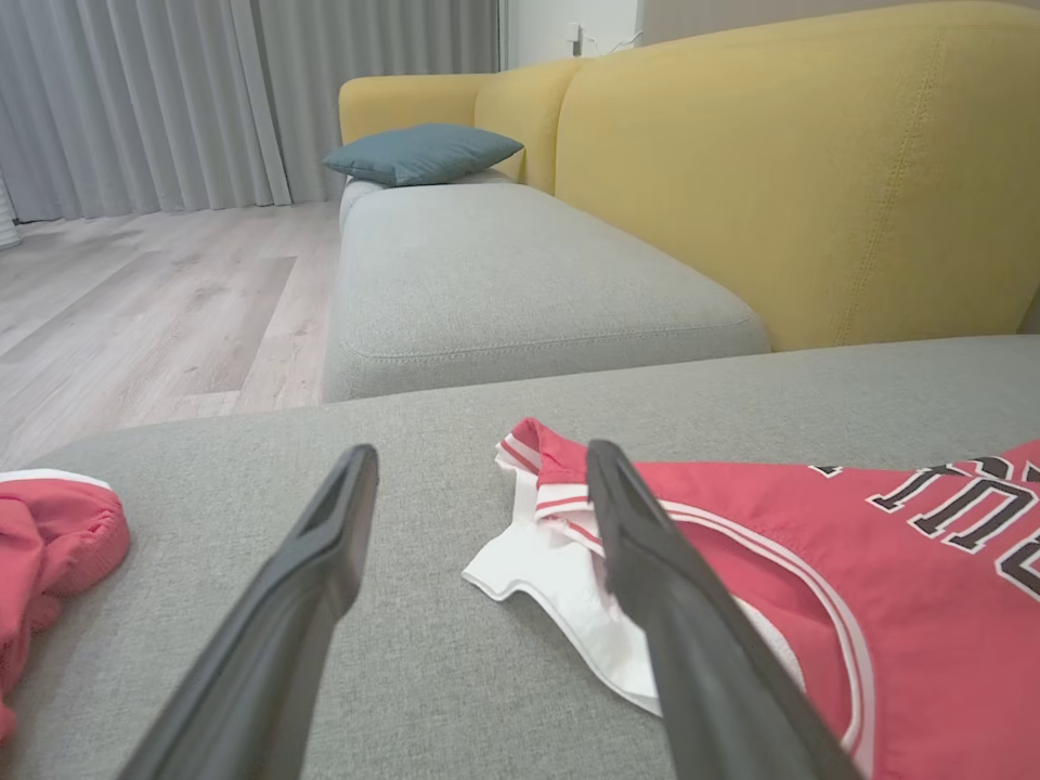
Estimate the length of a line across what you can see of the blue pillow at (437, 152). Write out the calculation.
Physical span: about 66.0 cm
Edge pixels: (323, 162), (523, 146)
Span in pixels = sqrt((523 - 323)^2 + (162 - 146)^2) = 201 px
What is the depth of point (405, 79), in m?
2.550
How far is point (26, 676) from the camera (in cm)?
21.9
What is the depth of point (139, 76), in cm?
294.9
